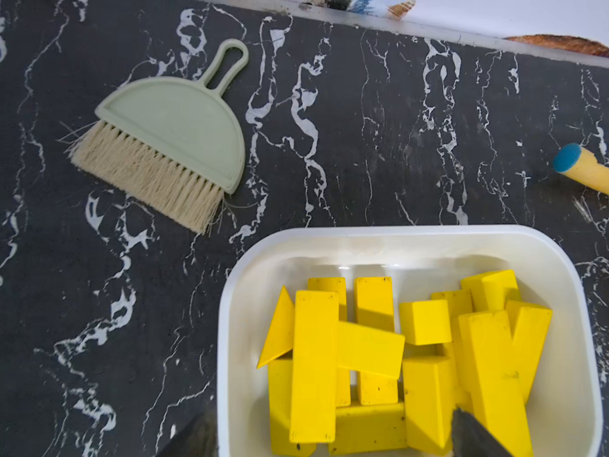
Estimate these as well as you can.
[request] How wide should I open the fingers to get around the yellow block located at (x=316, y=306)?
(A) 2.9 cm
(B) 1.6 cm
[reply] (A)
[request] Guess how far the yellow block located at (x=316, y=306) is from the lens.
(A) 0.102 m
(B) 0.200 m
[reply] (B)
